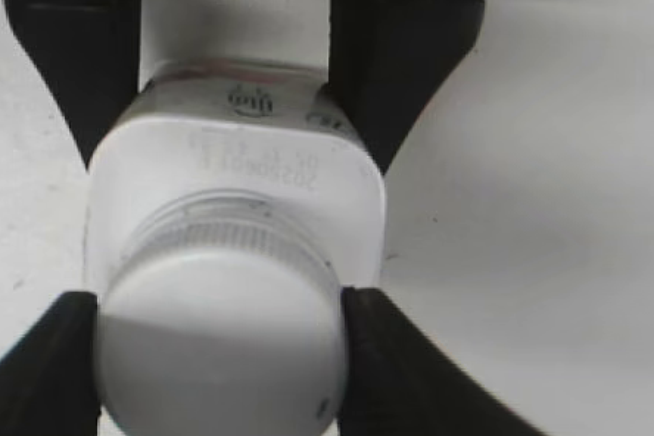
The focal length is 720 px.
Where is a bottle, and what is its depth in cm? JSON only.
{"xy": [240, 156], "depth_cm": 13.2}
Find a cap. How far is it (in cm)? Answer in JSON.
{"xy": [218, 363], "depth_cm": 10.8}
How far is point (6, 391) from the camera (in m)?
0.09
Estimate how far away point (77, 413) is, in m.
0.10
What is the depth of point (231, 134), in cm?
13.3
